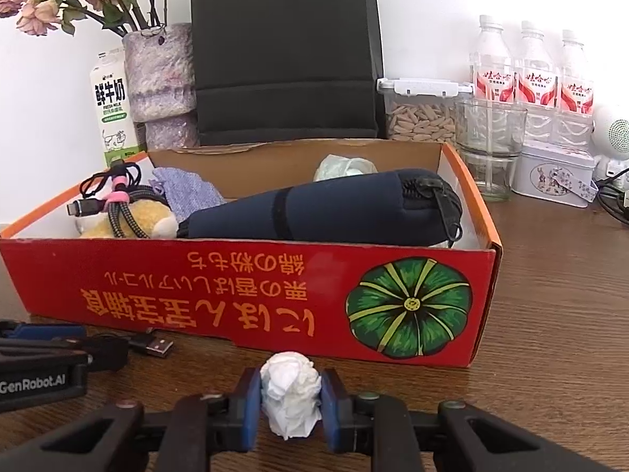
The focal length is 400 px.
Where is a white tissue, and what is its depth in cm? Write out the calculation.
Position in the image: (290, 378)
Edges: (289, 351), (293, 437)
Size in pixels = sqrt((293 - 289)^2 + (437 - 351)^2) = 86 px
Actual size ≈ 3.1 cm
Distance = focal length * actual size / size in pixels = 400 * 3.1 / 86 = 14.4 cm
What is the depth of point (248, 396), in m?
0.104
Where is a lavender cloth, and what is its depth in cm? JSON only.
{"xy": [187, 192], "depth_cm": 32.9}
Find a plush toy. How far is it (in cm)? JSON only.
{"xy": [152, 216], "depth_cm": 27.2}
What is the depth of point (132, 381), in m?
0.206
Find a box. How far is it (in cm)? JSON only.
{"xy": [541, 158], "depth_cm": 38.1}
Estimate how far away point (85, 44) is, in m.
0.633
